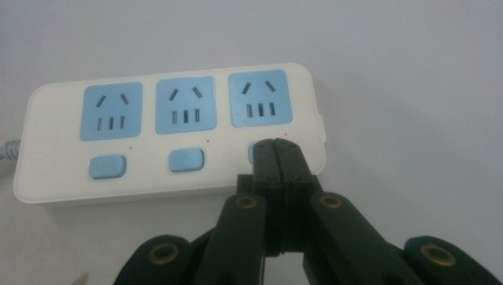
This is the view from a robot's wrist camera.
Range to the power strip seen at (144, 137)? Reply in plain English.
From the viewpoint of this photo, the power strip seen at (144, 137) is 141 millimetres away.

